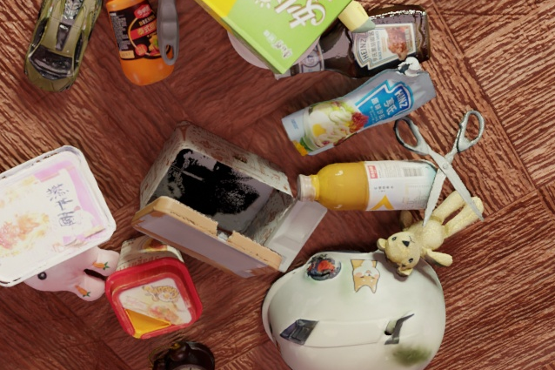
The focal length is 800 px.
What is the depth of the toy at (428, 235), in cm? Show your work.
Edges: (396, 270), (468, 205)
True size across the line of sight ≈ 13.6 cm
Apparent size = √((468 − 396)² + (270 − 205)²) = 97 px
Depth = focal length × true size / apparent size = 800 × 13.6 / 97 = 112.2 cm
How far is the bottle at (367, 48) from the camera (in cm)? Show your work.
Edges: (284, 76), (429, 34)
True size across the line of sight ≈ 18.7 cm
Apparent size = √((429 − 284)² + (76 − 34)²) = 151 px
Depth = focal length × true size / apparent size = 800 × 18.7 / 151 = 99.1 cm
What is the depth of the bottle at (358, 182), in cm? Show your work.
Edges: (298, 184), (432, 184)
True size across the line of sight ≈ 18.4 cm
Apparent size = 432 − 298 = 134 px
Depth = focal length × true size / apparent size = 800 × 18.4 / 134 = 109.9 cm
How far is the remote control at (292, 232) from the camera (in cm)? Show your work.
Edges: (321, 205), (278, 269)
True size across the line of sight ≈ 11.2 cm
Apparent size = √((321 − 278)² + (269 − 205)²) = 77 px
Depth = focal length × true size / apparent size = 800 × 11.2 / 77 = 116.4 cm
